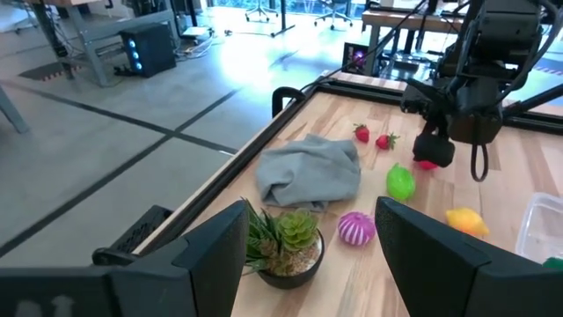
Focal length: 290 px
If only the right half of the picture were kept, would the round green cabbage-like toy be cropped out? no
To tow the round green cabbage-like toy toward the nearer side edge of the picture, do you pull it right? yes
